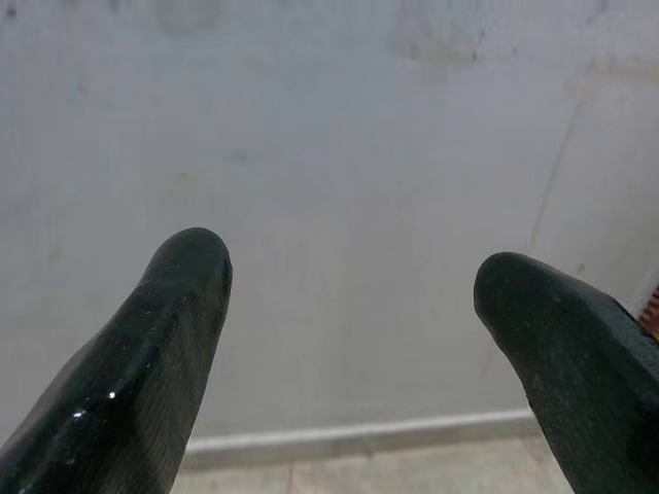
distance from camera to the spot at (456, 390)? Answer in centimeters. 83
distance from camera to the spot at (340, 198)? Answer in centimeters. 58
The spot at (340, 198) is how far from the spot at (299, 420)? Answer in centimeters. 48
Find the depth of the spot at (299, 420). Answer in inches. 32
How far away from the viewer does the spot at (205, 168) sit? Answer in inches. 21
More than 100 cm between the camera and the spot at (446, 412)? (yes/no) No
